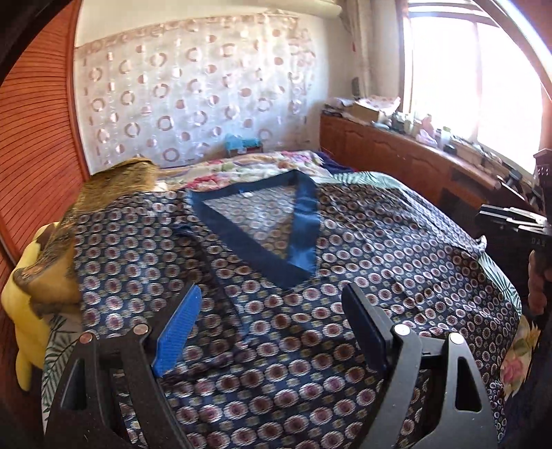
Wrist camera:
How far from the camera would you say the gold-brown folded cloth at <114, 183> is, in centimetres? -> approx. 28.6 centimetres
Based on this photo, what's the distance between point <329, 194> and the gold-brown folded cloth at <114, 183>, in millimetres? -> approx. 375 millimetres
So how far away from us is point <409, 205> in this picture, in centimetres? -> approx. 34.7 centimetres
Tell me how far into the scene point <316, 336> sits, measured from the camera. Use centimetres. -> approx. 16.5 centimetres
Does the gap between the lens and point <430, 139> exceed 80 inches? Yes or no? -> no
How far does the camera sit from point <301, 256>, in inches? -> approx. 9.6 inches
